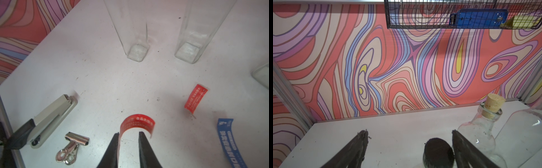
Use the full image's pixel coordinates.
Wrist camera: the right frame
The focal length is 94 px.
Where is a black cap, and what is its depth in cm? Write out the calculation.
Pixel: (438, 153)
Opposite edges: (423, 152), (453, 152)
Apparent size = 453 - 423 = 30 px
True size: about 2.8 cm
Depth = focal length * true size / apparent size = 94 * 2.8 / 30 = 8.8 cm
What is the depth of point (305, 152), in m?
0.349
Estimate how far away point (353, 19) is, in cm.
32.8
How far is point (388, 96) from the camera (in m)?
0.483
